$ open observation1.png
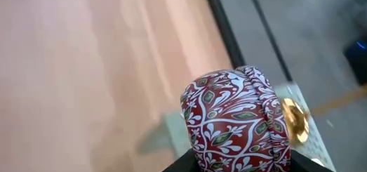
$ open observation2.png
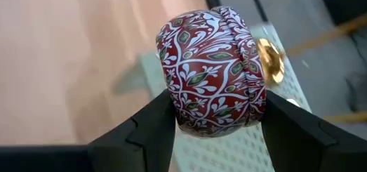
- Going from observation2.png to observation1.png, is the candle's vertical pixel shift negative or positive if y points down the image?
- positive
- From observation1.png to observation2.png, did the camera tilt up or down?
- down
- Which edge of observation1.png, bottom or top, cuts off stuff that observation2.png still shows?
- bottom
